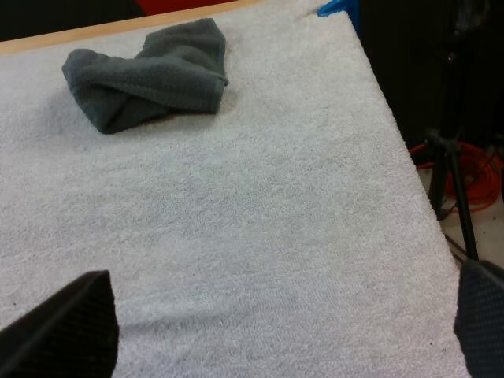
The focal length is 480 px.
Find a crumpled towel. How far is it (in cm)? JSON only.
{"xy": [145, 75], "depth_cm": 48.8}
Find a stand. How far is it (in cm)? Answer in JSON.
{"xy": [461, 201], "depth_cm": 103.3}
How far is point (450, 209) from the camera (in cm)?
118.2
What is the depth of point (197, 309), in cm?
36.3
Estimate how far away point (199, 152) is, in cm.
48.1
